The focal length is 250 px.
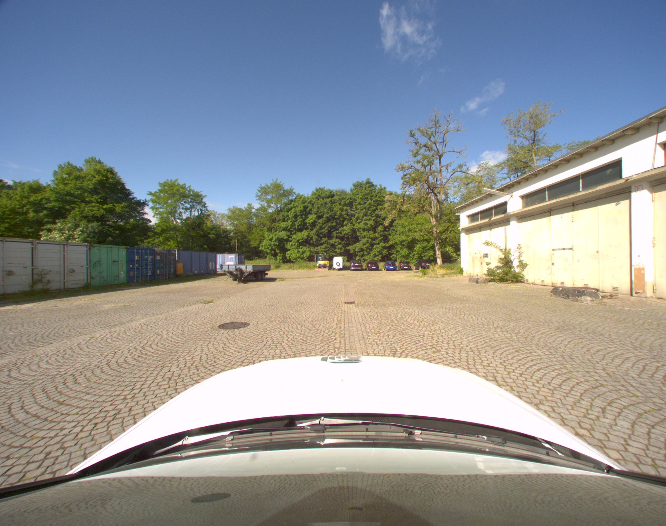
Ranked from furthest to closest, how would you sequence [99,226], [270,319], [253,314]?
[99,226]
[253,314]
[270,319]

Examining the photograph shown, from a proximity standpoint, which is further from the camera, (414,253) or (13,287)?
(414,253)

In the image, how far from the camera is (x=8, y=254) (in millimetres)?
10772

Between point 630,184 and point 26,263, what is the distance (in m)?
24.4

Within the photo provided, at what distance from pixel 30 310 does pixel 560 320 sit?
51.3 feet

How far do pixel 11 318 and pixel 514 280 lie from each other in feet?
67.2

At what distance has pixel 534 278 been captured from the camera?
507 inches

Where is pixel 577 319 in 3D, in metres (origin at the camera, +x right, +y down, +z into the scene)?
(5.59, 1.32, 5.79)

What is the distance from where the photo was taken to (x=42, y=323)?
663 centimetres

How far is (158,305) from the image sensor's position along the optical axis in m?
9.81

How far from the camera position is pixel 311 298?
1059 centimetres

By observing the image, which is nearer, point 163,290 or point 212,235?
point 163,290

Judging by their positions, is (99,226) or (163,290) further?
(99,226)

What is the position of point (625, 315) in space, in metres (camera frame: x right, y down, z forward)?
(6.92, 1.28, 6.00)

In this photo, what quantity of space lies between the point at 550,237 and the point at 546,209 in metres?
1.37

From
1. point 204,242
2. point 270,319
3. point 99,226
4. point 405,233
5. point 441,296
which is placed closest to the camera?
point 270,319

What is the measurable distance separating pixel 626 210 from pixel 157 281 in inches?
1024

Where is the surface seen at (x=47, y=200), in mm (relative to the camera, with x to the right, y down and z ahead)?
(-34164, -7087, 29337)

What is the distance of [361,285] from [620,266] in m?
11.6

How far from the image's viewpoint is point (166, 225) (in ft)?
151

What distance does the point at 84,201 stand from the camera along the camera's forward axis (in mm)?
30649

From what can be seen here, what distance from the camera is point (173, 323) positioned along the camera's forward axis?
660 centimetres

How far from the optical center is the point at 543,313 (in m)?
6.47
